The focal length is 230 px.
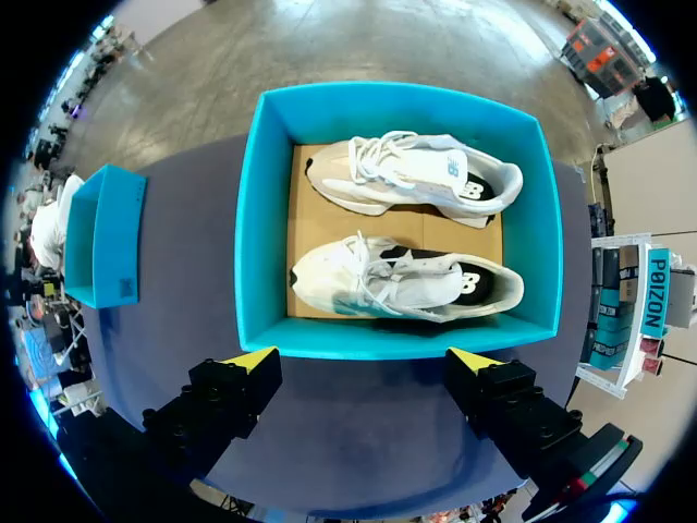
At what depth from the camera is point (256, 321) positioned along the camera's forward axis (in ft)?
0.753

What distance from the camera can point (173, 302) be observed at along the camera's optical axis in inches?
13.36

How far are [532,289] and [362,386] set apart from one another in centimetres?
30.4

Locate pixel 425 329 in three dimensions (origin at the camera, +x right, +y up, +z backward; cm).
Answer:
(7.7, -7.8, -27.4)

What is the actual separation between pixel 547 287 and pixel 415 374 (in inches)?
9.63

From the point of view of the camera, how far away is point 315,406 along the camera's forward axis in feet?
1.127

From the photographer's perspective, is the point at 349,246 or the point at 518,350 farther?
the point at 518,350

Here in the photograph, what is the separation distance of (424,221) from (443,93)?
0.192 meters

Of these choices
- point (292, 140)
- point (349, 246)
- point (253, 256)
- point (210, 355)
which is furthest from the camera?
point (210, 355)

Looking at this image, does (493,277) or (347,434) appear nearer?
(493,277)

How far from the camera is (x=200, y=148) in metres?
0.337

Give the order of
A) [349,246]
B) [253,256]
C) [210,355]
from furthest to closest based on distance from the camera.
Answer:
[210,355] → [349,246] → [253,256]

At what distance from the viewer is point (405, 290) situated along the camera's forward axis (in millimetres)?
238

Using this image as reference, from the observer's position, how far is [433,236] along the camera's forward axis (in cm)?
33.7

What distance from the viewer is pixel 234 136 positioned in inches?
13.24

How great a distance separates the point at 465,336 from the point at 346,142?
28.3 cm

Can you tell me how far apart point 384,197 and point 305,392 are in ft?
1.096

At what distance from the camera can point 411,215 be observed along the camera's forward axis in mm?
336

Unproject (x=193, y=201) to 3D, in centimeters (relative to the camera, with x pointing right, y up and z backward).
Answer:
(-32.7, 12.8, -33.8)

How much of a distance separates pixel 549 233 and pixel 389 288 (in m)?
0.222

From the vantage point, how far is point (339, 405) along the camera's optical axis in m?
0.344

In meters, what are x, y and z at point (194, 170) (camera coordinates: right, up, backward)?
(-0.340, 0.195, -0.337)

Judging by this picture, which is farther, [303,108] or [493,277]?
[493,277]
